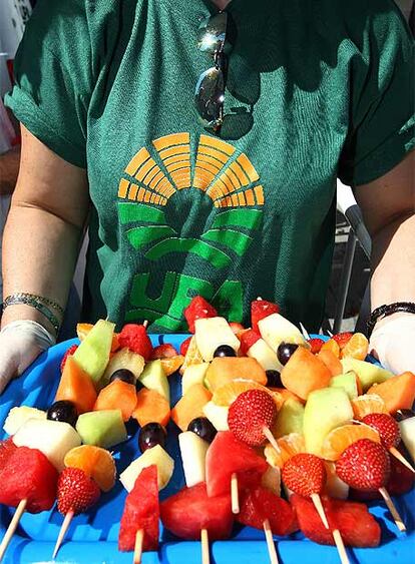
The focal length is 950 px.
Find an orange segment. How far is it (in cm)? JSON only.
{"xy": [346, 439], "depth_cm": 76.9}
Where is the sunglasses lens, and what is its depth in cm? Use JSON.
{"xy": [211, 96], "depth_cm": 87.3}
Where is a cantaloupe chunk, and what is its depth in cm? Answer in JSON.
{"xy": [234, 371], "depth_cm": 84.0}
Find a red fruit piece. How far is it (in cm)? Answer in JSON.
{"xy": [338, 519], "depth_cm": 72.9}
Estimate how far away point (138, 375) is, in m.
0.89
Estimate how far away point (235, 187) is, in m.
0.89
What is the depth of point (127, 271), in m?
0.93
